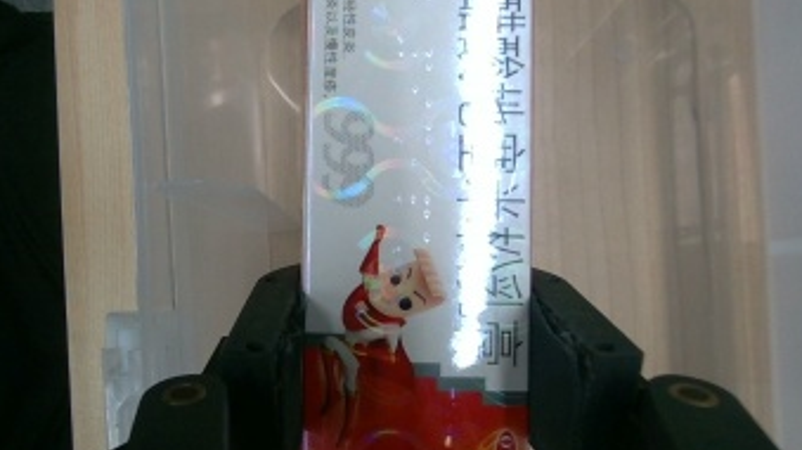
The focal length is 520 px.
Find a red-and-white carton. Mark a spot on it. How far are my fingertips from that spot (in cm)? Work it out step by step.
Where the fingertips would meet: pixel (404, 302), depth ≈ 11.2 cm
Red-and-white carton: pixel (417, 226), depth ≈ 9.1 cm
Ahead = object depth - fingertip depth = 9.1 - 11.2 = -2.1 cm
Right of the fingertips ≈ 0.1 cm
Down from the fingertips ≈ -1.5 cm
Total distance = sqrt(ahead^2 + right^2 + down^2) = sqrt((-2.1)^2 + 0.1^2 + (-1.5)^2) = 2.6 cm
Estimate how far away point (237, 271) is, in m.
0.212
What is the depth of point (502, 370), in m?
0.089
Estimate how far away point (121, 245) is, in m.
0.214
